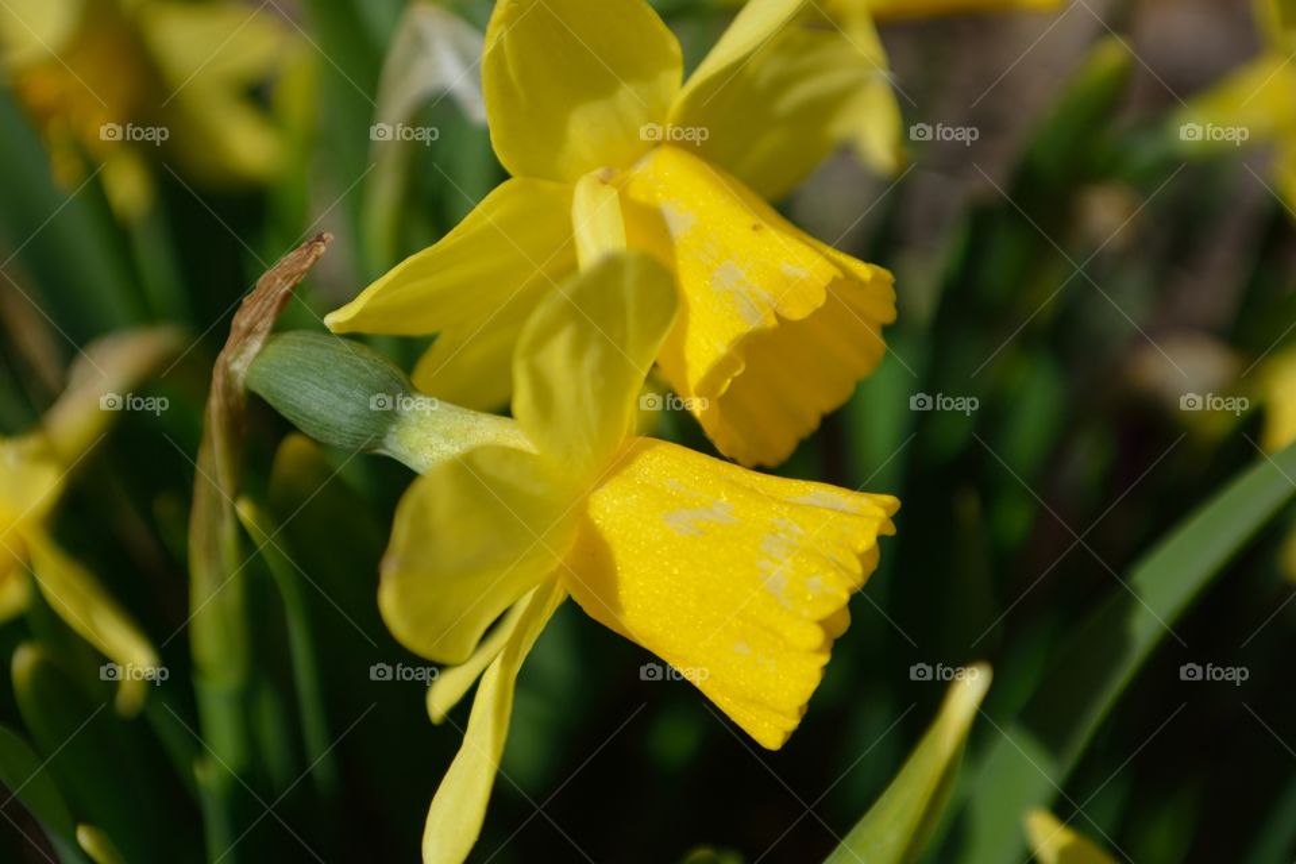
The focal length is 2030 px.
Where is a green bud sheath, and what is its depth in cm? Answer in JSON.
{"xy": [366, 401], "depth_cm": 19.5}
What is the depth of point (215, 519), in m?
0.197
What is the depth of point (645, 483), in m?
0.194
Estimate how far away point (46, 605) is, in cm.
21.4
